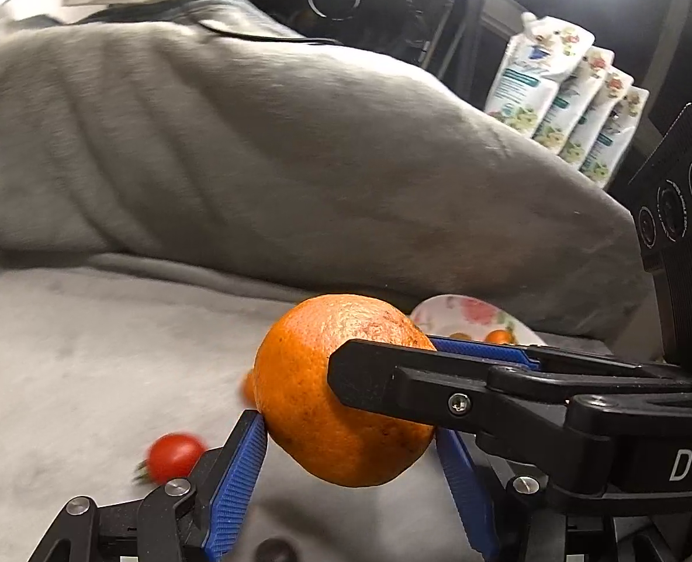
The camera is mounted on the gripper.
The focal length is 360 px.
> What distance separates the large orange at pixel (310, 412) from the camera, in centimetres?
10.2
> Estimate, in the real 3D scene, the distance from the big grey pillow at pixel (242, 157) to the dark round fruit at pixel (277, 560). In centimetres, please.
23.2
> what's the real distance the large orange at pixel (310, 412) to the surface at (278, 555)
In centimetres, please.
8.5
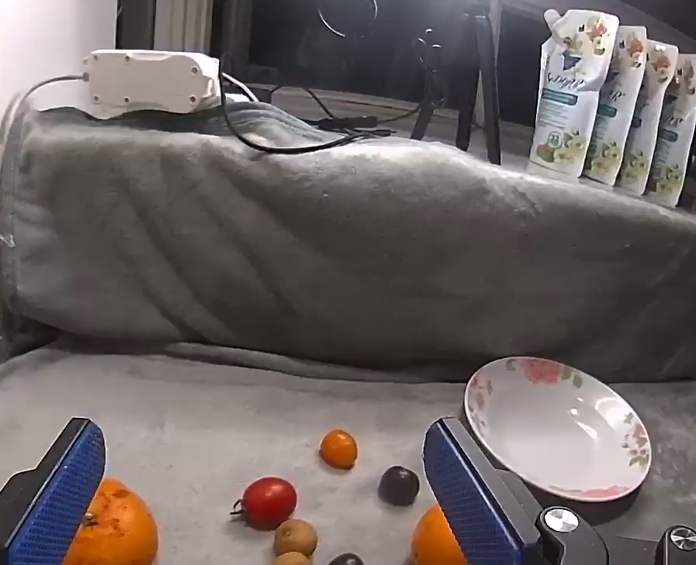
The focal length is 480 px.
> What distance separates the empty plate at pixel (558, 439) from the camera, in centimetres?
37.6
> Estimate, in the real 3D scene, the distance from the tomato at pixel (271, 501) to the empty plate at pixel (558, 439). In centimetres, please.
25.8
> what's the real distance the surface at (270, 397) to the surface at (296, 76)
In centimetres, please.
94.5
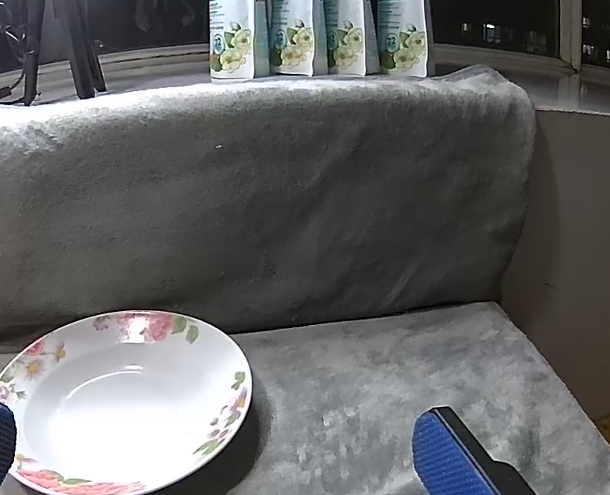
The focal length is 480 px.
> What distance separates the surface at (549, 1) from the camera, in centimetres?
111.5
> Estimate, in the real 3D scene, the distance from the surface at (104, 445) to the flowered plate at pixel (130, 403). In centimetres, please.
4.1
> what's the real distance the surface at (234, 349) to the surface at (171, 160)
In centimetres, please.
14.0
